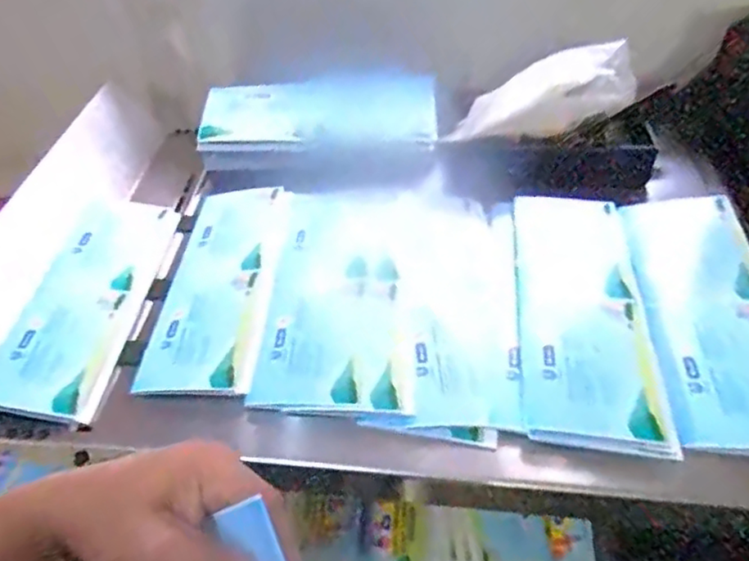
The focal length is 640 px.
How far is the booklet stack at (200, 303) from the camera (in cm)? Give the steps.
Edge pixels: (236, 191), (188, 394)
Real span ≈ 22.7 cm
Span in the image = √((236 − 188)² + (394 − 191)²) = 209 px
Depth = focal length × real span / span in the image = 640 × 22.7 / 209 = 69.5 cm
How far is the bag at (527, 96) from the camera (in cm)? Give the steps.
Edge pixels: (441, 139), (631, 68)
Real span ≈ 24.1 cm
Span in the image = √((631 − 441)² + (139 − 68)²) = 203 px
Depth = focal length × real span / span in the image = 640 × 24.1 / 203 = 76.0 cm
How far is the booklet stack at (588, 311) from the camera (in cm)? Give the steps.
Edge pixels: (594, 200), (606, 451)
Real span ≈ 24.2 cm
Span in the image = √((606 − 594)² + (451 − 200)²) = 251 px
Depth = focal length × real span / span in the image = 640 × 24.2 / 251 = 61.7 cm
